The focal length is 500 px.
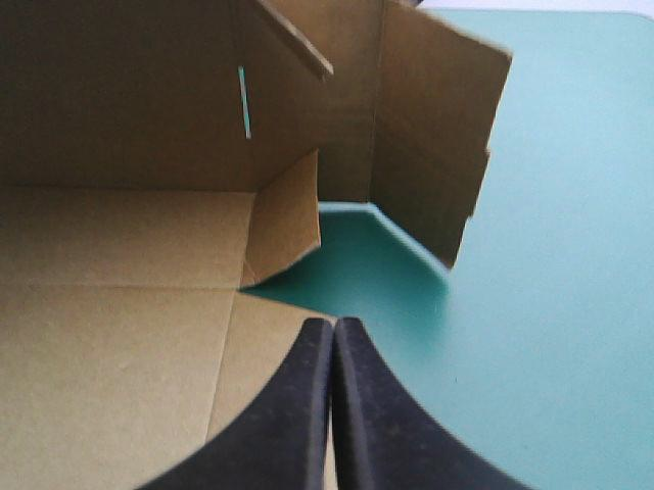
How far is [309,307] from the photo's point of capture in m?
0.383

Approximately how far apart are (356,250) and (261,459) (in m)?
0.352

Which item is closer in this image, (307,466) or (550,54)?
(307,466)

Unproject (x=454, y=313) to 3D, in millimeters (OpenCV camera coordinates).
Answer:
(94, 68, 371)

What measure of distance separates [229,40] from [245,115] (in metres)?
0.063

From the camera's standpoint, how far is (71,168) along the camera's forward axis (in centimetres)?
43.9

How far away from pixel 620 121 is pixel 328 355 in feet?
1.663

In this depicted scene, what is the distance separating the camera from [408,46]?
32.2cm

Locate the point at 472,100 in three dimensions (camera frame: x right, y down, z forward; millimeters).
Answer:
(87, -72, 301)

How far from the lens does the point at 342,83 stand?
0.361m

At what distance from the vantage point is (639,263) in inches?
15.36

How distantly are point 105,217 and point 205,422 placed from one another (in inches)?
8.27

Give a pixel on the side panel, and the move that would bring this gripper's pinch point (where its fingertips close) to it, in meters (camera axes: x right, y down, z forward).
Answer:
[429,152], offset (0.071, -0.080, 0.231)

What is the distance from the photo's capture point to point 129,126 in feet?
1.304

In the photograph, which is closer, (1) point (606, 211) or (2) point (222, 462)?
(2) point (222, 462)

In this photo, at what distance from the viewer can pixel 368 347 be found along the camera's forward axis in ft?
0.333

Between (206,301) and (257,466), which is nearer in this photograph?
(257,466)

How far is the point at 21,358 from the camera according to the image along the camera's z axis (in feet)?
1.166
